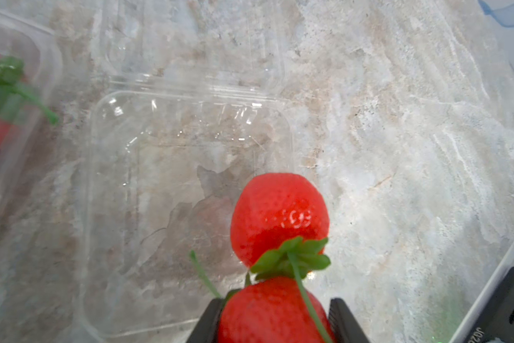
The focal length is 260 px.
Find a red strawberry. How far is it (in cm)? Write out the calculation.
Position in the image: (281, 208)
Edges: (230, 230), (321, 195)
Size in pixels = √((321 - 230)² + (230 - 195)²) = 97 px
Actual size ≈ 3.8 cm
Depth = focal length × actual size / size in pixels = 260 × 3.8 / 97 = 10.2 cm
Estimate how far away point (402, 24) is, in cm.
25.1
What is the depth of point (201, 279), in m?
0.151
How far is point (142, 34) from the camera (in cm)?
16.1
